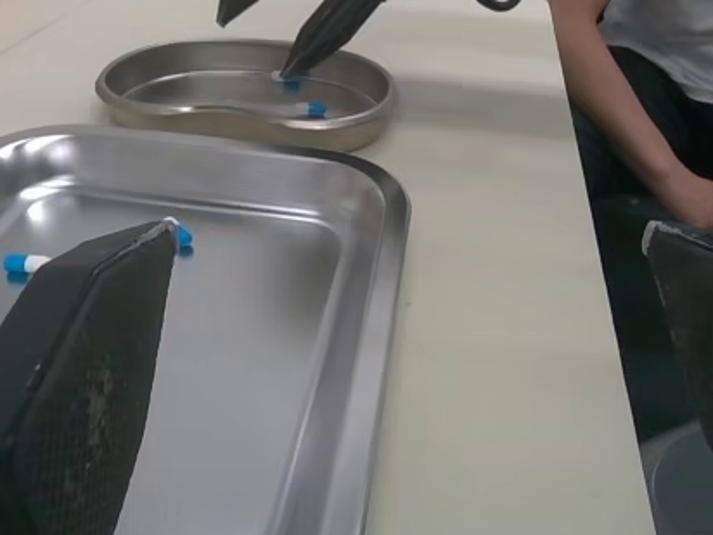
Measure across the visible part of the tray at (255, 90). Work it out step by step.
Real size ≈ 17.7 cm
Edge pixels: (103, 71), (393, 108)
Apparent size = √((393 - 103)² + (108 - 71)²) = 292 px
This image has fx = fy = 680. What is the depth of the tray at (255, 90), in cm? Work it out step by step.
Distance = focal length · real size / apparent size = 680 · 17.7 / 292 = 41.2 cm
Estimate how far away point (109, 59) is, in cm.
47.1
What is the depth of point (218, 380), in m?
0.239
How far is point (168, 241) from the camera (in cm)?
9.9
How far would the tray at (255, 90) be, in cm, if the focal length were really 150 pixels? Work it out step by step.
Distance = focal length · real size / apparent size = 150 · 17.7 / 292 = 9.1 cm
